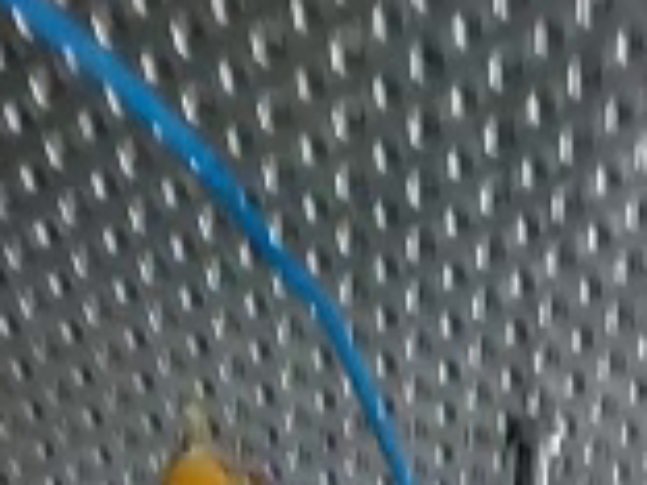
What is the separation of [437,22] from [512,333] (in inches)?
4.27

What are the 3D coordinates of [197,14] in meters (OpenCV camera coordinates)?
(-0.031, -0.057, 0.321)

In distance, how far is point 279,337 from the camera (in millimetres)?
392

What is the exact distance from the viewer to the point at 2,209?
14.89 inches

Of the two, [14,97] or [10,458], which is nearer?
[14,97]

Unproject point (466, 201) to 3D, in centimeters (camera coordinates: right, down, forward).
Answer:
(3.9, -1.2, 34.3)

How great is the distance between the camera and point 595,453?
1.326 ft

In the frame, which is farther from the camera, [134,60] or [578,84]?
[134,60]

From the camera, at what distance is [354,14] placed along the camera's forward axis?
31.2 centimetres

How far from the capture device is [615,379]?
378 mm

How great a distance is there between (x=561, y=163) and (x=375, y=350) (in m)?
0.094

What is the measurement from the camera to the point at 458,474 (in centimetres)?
42.0

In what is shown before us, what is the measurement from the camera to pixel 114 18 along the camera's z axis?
327 millimetres

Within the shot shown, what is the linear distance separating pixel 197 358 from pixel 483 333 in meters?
0.093

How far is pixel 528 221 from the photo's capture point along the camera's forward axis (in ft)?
1.131

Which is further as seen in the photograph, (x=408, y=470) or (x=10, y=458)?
(x=10, y=458)

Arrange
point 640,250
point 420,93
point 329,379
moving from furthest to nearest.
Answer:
point 329,379 > point 640,250 > point 420,93

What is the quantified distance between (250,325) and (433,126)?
0.097 m

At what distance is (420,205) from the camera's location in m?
0.348

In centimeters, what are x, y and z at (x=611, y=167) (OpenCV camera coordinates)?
(7.7, -2.0, 32.8)

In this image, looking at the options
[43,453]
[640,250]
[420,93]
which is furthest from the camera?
[43,453]

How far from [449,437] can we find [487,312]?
0.059 m

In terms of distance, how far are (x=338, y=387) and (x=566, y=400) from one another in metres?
0.074
